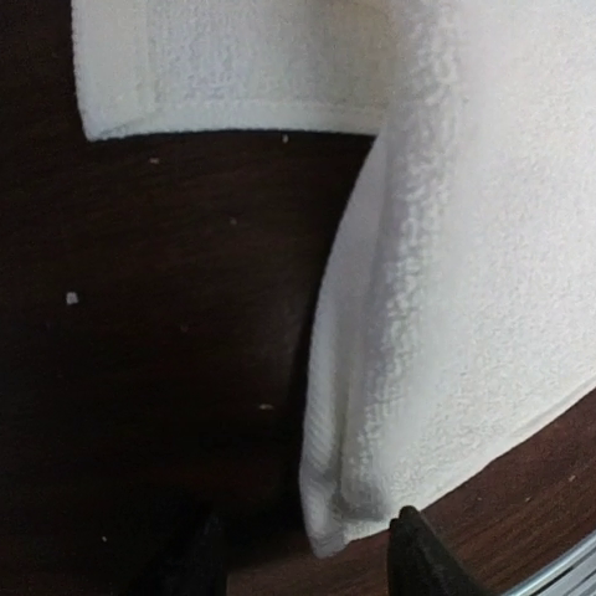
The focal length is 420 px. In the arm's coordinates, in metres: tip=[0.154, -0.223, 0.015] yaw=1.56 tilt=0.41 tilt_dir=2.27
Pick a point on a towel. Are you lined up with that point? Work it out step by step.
Towel: pixel (508, 263)
Spot straight below the gripper: (298, 511)
Gap right in the picture ≈ 0.057 m
Gap up in the picture ≈ 0.063 m
Picture right, in the arm's axes = (cos(yaw), sin(yaw)) = (cos(1.56), sin(1.56)) = (0.011, 1.000)
Picture up, in the arm's axes = (-sin(yaw), cos(yaw)) = (-1.000, 0.011)
Move = gap right * picture right + gap up * picture up = 0.057 * (0.011, 1.000) + 0.063 * (-1.000, 0.011) = (-0.062, 0.058) m
Goal = tip + move = (0.154, -0.223) + (-0.062, 0.058) = (0.092, -0.165) m
Length of the move = sqrt((-0.062)^2 + 0.058^2) = 0.085 m
Lined up (within 0.02 m)? 0.085 >= 0.02, so no
